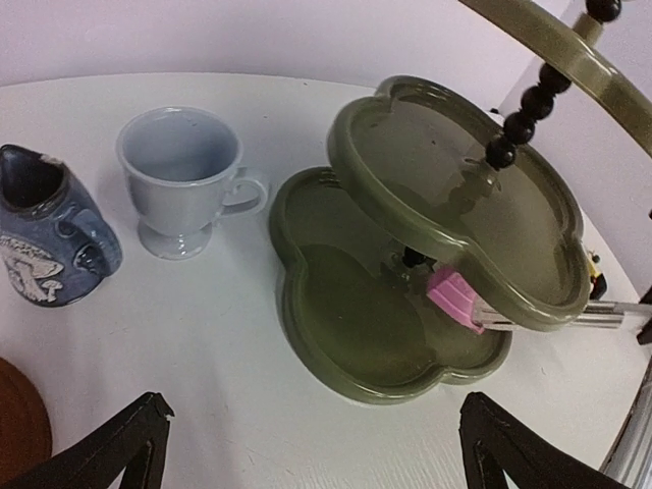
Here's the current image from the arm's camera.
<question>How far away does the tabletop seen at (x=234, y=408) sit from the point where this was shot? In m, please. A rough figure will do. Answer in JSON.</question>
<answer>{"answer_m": 0.21}</answer>
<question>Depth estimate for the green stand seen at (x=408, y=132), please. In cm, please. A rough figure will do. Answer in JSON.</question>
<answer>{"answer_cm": 25}</answer>
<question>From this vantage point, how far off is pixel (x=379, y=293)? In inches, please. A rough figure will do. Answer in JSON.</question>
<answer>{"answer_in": 12}</answer>
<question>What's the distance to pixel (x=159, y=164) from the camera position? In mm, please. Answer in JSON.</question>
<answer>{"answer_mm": 250}</answer>
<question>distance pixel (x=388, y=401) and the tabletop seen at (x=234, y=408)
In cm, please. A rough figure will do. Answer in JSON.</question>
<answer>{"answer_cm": 12}</answer>
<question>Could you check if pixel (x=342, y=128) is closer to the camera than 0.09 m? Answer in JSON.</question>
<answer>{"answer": false}</answer>
